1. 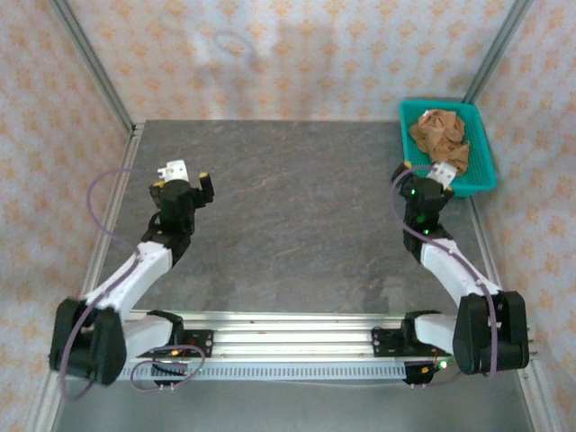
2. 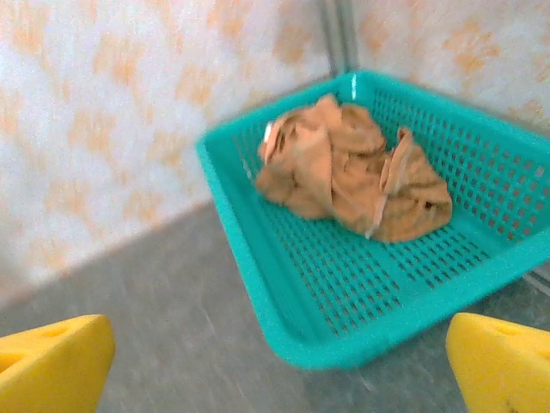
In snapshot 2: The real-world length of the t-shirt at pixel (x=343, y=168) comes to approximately 23.4 centimeters.
